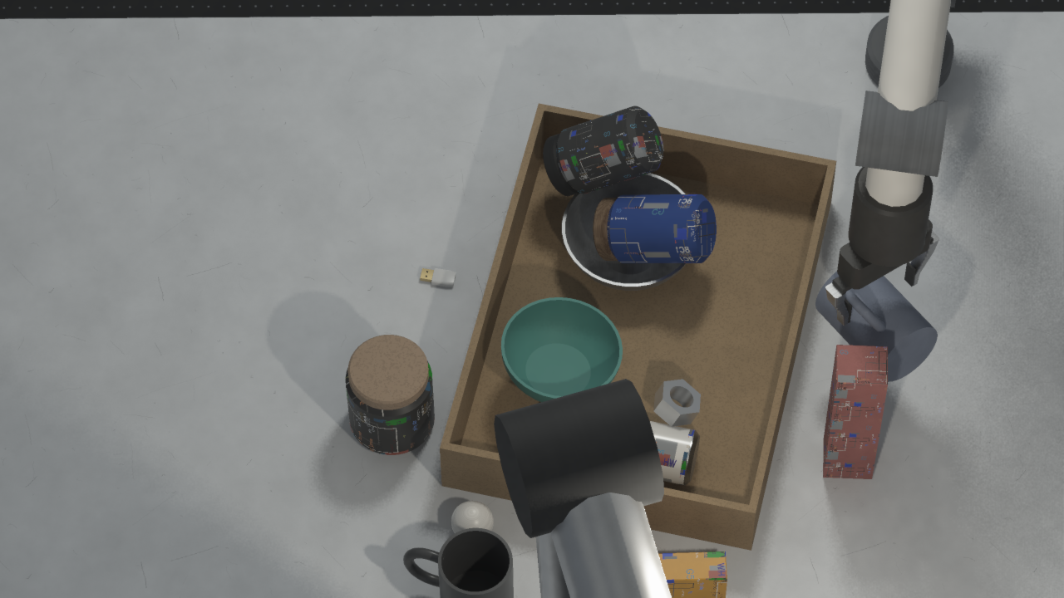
Q1. Let me check the distance from the jar near (655, 228) to the box near (854, 411).
A1. I'd say 0.9 feet.

Q2. distance from camera to the bowl near (560, 348)?
A2. Looks like 10.9 feet.

Q3. Taking 20 feet as the threshold, is the box near (854, 411) beyond it from the camera?
A3. no

Q4. Give me the depth of the jar near (655, 228).
A4. It's 10.9 feet away.

Q5. How far is the surface at (419, 413) to the bowl near (560, 348)?
A5. ~0.5 feet

Q6. In this image, is the surface at (987, 476) over 24 feet away from the camera?
A6. no

Q7. Could you estimate how far the surface at (704, 395) is from the camera?
A7. Somewhere near 10.9 feet.

